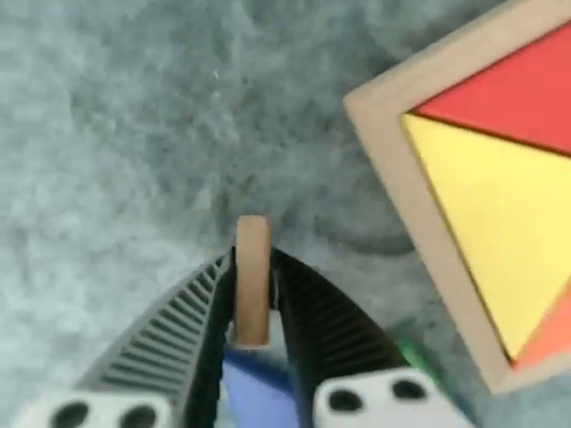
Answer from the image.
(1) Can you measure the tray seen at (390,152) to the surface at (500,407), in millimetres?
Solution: About 136 millimetres.
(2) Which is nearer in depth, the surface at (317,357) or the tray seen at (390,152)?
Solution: The surface at (317,357).
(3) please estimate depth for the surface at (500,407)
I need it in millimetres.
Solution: About 173 millimetres.
